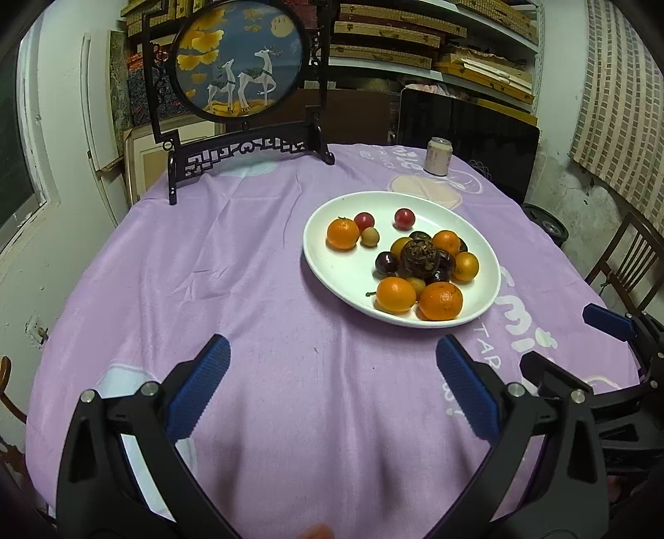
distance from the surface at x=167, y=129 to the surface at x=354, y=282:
134 cm
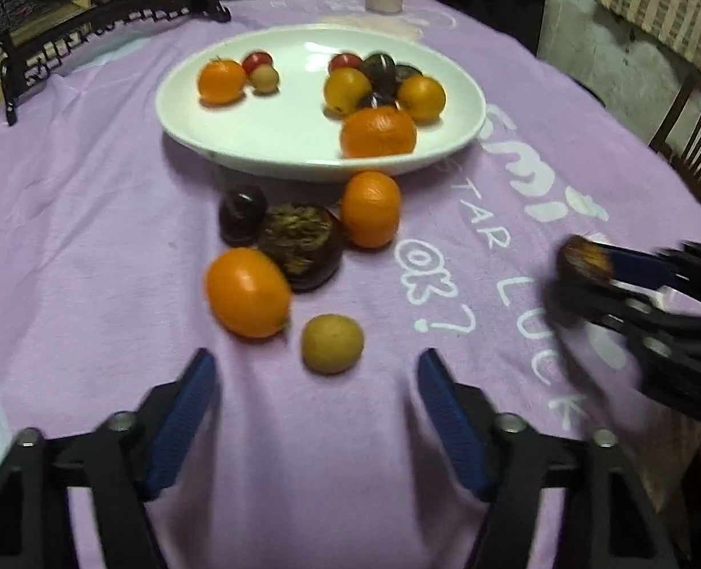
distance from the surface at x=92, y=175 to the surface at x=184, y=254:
12 cm
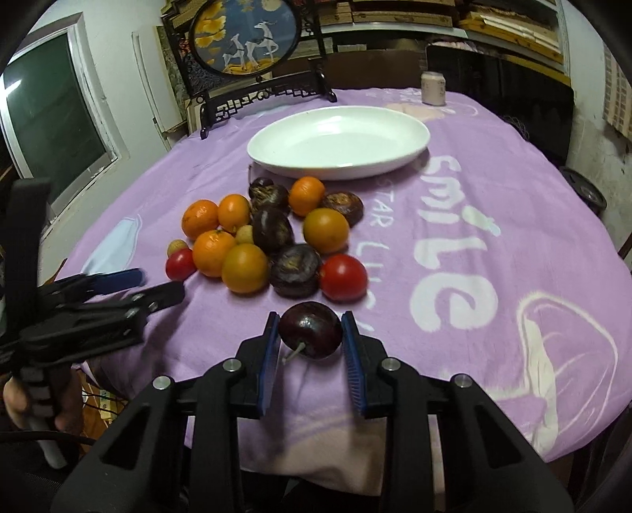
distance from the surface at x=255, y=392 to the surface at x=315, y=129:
41 cm
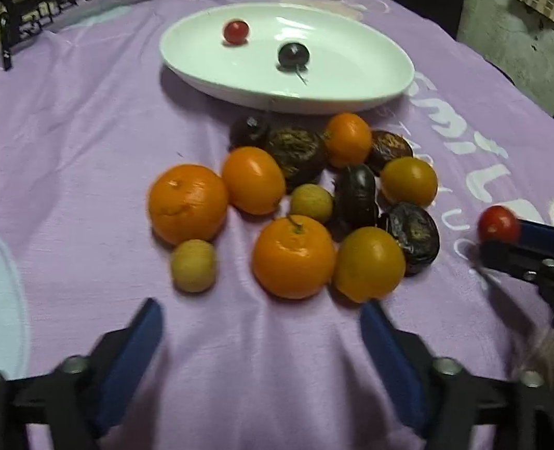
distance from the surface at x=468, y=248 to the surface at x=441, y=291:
4 cm
